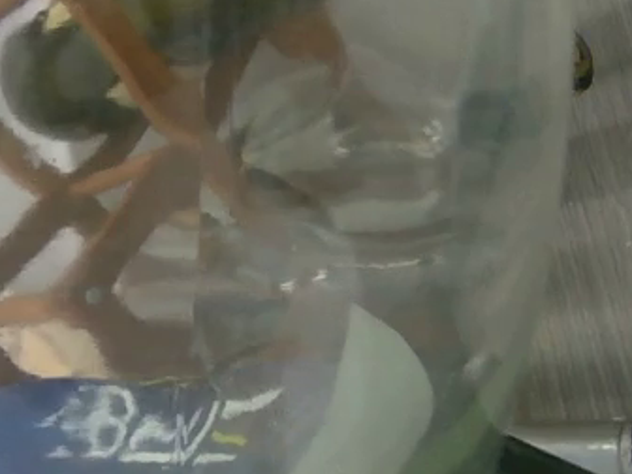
For my depth test, please say which of the spot at (555,384) and the spot at (567,467) is the farther object.
the spot at (555,384)
what depth is the spot at (567,395) at
about 0.430m
Give the depth of the spot at (555,254) relative to the camera.
about 0.436m
What depth does the camera see the spot at (629,362) at?
about 0.411m
Measure the straight-line distance from the spot at (616,311) to the spot at (567,467).
about 0.330m
Estimate, in the real 3D scene, the distance from the spot at (567,395) to the spot at (555,254).
about 0.069m
Estimate the distance between the camera and the spot at (616,311).
about 0.416m
